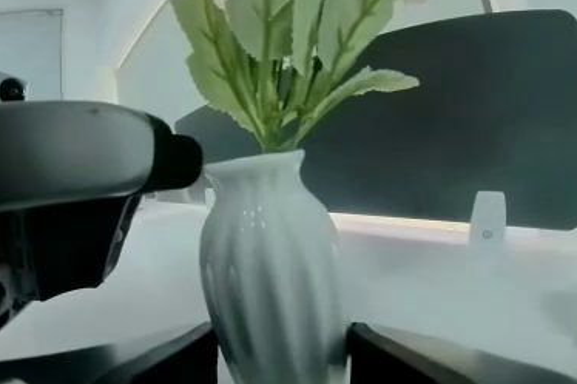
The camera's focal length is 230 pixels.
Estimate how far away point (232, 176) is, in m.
0.069
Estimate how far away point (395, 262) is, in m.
0.229
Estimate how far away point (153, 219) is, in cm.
59.3
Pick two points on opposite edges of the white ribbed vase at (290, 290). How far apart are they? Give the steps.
True span ≈ 4.7 cm
Opposite edges: (206, 301), (341, 285)
Span in the image = √((341 − 206)² + (301 − 285)²) = 136 px
